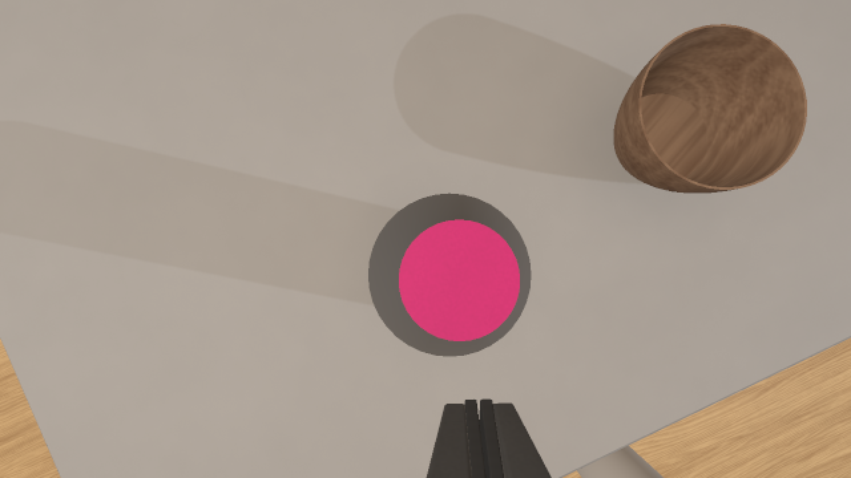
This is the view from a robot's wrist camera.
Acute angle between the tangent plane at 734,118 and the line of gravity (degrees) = 14
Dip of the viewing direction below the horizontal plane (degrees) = 87
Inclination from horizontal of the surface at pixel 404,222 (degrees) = 66
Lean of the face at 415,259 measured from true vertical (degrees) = 90
